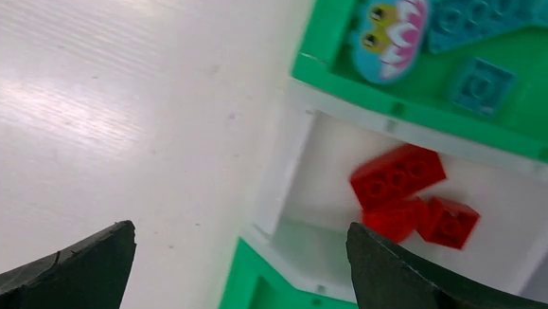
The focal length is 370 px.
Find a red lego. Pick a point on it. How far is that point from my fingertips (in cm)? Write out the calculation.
Where the fingertips would meet: at (239, 230), depth ≈ 14.9 cm
Red lego: at (406, 171), depth ≈ 26.4 cm
Forward = object depth − fingertip depth = 26.4 − 14.9 = 11.5 cm
Right of the fingertips ≈ 11.5 cm
Down from the fingertips ≈ -2.8 cm
Straight-line distance = √(forward² + right² + down²) = √(11.5² + 11.5² + (-2.8)²) = 16.5 cm
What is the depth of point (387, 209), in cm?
27.5
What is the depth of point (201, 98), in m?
0.27
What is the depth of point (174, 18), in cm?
25.3
